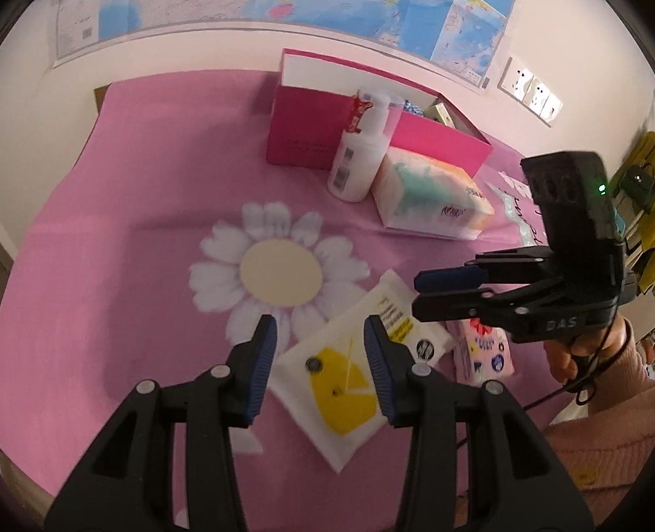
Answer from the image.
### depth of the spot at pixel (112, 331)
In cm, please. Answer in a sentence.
The camera is separated from the spot at pixel (112, 331) by 12.4 centimetres.

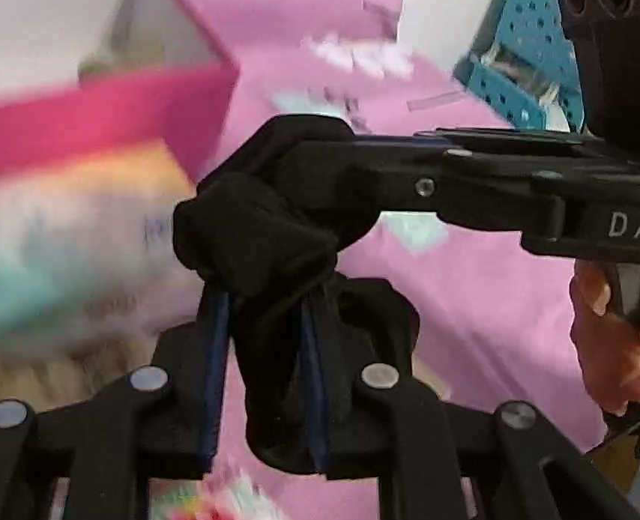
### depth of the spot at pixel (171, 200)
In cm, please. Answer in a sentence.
The camera is separated from the spot at pixel (171, 200) by 21.2 centimetres.

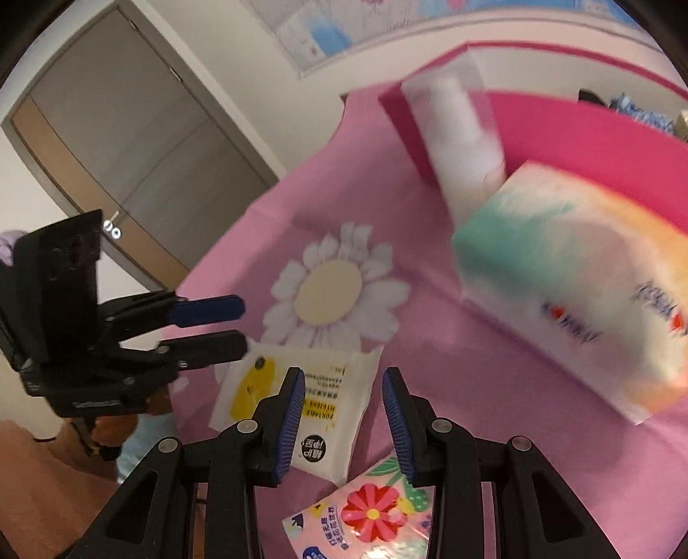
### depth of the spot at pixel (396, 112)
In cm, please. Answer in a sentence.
The camera is separated from the spot at pixel (396, 112) by 18.6 centimetres.

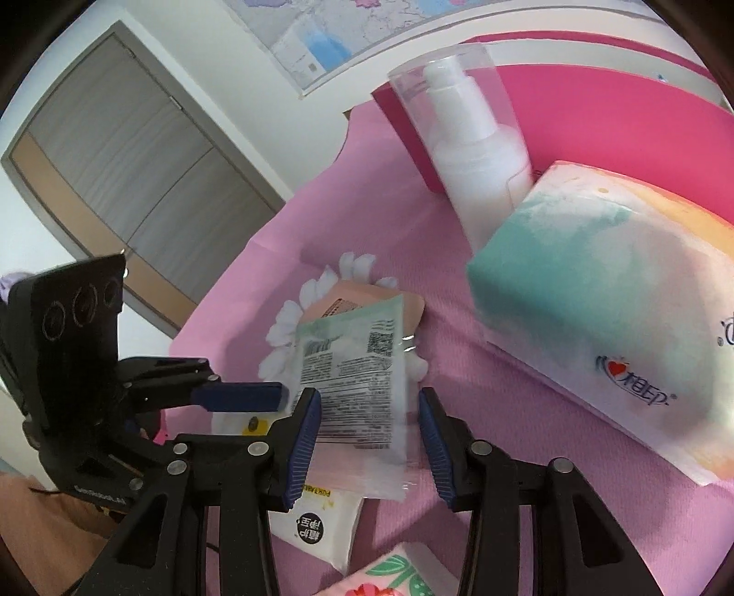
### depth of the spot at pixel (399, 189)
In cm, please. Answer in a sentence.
The camera is separated from the spot at pixel (399, 189) by 24.9 centimetres.

